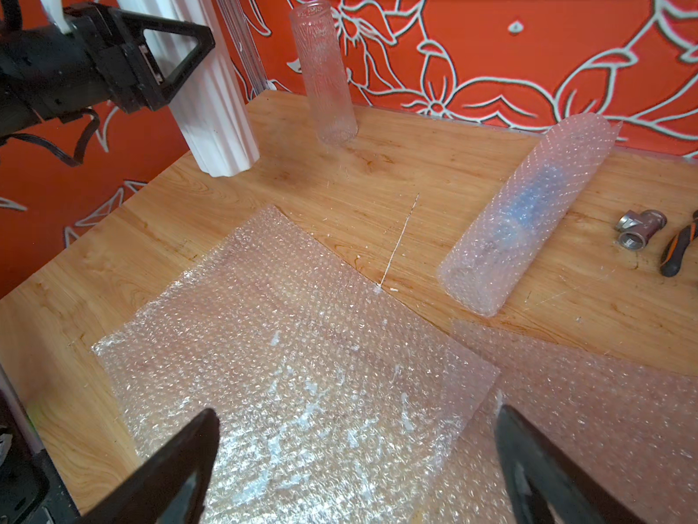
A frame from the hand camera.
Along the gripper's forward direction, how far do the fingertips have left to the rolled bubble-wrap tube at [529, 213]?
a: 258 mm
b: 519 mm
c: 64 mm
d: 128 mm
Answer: a
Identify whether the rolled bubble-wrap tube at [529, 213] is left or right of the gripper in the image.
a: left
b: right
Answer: b
